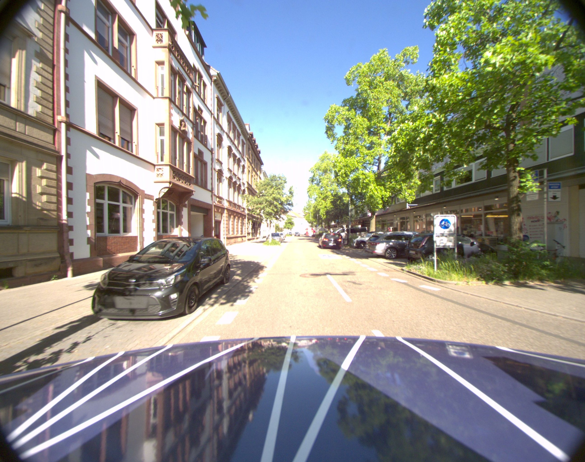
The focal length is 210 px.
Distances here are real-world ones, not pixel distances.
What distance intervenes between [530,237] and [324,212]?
32513 millimetres

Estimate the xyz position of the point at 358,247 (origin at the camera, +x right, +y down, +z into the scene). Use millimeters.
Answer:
(5895, 1324, 18735)

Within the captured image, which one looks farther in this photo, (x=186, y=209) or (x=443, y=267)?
(x=186, y=209)

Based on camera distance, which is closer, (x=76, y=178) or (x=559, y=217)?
(x=76, y=178)

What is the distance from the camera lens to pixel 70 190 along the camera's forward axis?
7.01 meters

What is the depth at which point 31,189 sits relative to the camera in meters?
5.97

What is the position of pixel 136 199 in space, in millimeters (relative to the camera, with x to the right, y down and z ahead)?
(-7605, -1642, 9928)

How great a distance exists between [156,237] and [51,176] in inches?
210

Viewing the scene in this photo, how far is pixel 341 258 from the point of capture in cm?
1273

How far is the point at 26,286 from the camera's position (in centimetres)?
573

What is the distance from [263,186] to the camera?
23451 millimetres

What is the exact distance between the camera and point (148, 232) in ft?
34.8

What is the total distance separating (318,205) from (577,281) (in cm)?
4011

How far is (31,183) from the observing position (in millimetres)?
5954

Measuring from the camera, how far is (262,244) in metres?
25.3

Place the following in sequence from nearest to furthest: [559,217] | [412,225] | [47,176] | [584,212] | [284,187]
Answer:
[47,176] → [584,212] → [559,217] → [284,187] → [412,225]

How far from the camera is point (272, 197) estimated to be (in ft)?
69.3

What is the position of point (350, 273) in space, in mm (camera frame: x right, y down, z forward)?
(2266, 1608, 8171)

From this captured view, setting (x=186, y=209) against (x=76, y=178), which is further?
(x=186, y=209)

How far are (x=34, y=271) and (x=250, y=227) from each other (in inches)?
1104

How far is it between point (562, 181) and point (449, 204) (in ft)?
25.1

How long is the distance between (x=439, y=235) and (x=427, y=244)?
2.04 metres

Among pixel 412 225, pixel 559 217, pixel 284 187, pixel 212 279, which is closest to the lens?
pixel 212 279
